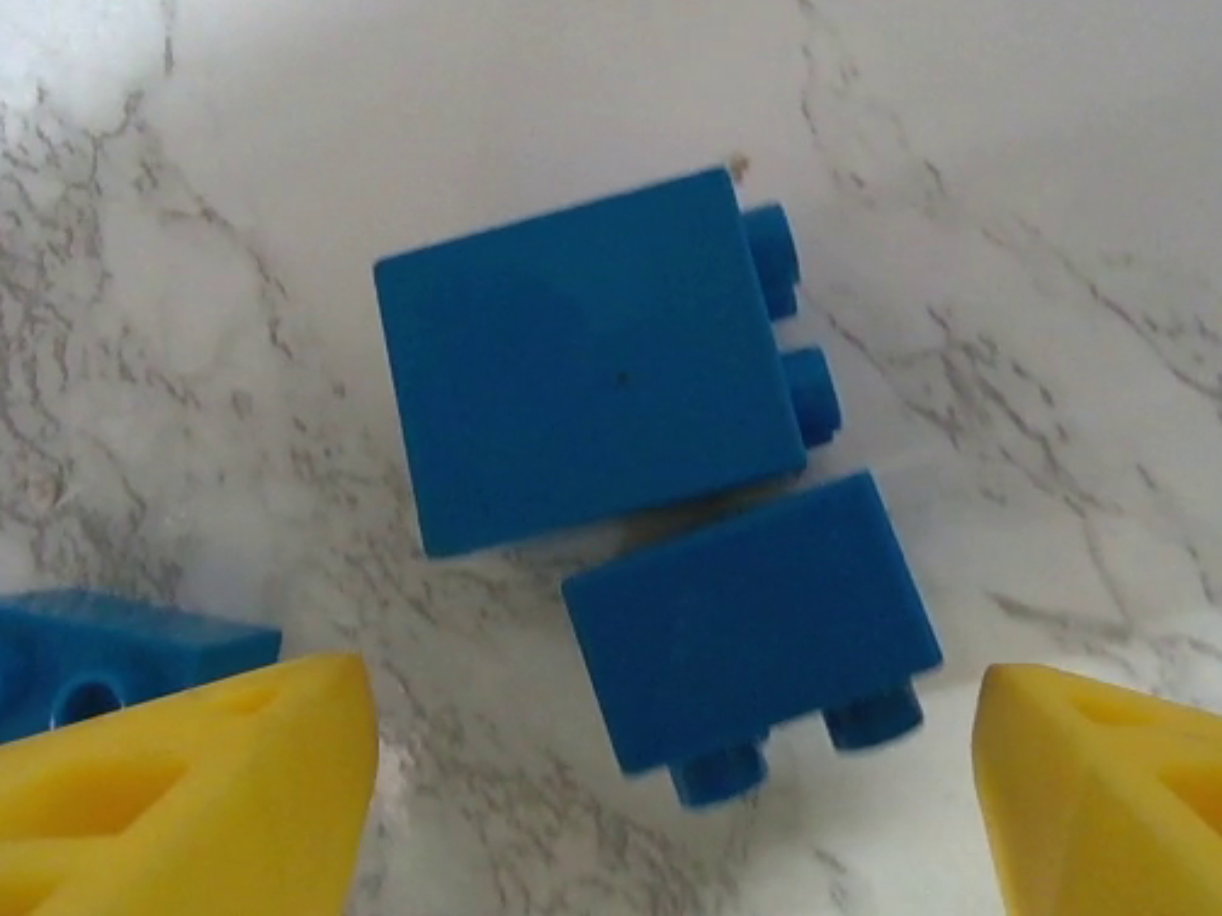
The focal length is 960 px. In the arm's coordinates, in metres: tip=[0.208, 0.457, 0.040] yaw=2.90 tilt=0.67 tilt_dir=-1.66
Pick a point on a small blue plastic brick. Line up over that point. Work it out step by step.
Small blue plastic brick: at (781, 613)
Going straight down, the gripper lands at: (676, 709)
Error right in the image ~ 0.010 m
Error up in the image ~ 0.009 m
Image right, in the arm's axes = (cos(yaw), sin(yaw)) = (cos(2.90), sin(2.90)) = (-0.971, 0.239)
Image up, in the arm's axes = (-sin(yaw), cos(yaw)) = (-0.239, -0.971)
Move = error right * image right + error up * image up = 0.010 * (-0.971, 0.239) + 0.009 * (-0.239, -0.971) = (-0.012, -0.006) m
Goal = tip + move = (0.208, 0.457) + (-0.012, -0.006) = (0.196, 0.451) m
Length of the move = sqrt((-0.012)**2 + (-0.006)**2) = 0.013 m
Already lined up (within 0.02 m)? 0.013 < 0.02, so yes
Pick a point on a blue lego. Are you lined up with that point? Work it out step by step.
Blue lego: at (591, 370)
Going straight down, the gripper lands at: (676, 709)
Error right in the image ~ -0.008 m
Error up in the image ~ 0.032 m
Image right, in the arm's axes = (cos(yaw), sin(yaw)) = (cos(2.90), sin(2.90)) = (-0.971, 0.239)
Image up, in the arm's axes = (-sin(yaw), cos(yaw)) = (-0.239, -0.971)
Move = error right * image right + error up * image up = -0.008 * (-0.971, 0.239) + 0.032 * (-0.239, -0.971) = (0.000, -0.033) m
Goal = tip + move = (0.208, 0.457) + (0.000, -0.033) = (0.208, 0.424) m
Length of the move = sqrt(0.000**2 + (-0.033)**2) = 0.033 m
Lined up (within 0.02 m)? 0.033 >= 0.02, so no
